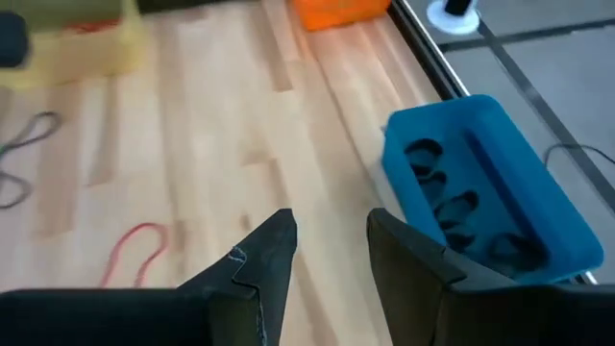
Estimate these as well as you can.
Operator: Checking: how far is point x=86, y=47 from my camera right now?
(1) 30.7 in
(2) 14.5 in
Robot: 2
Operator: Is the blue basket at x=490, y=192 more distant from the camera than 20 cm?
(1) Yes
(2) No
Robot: 1
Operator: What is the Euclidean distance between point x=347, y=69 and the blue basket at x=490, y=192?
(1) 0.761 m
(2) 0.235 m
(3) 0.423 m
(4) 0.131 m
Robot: 2
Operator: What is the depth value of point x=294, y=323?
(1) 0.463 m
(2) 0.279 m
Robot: 2
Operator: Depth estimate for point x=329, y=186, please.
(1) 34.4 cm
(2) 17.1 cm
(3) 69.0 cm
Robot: 1
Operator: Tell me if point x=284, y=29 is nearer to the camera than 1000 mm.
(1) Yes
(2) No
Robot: 1
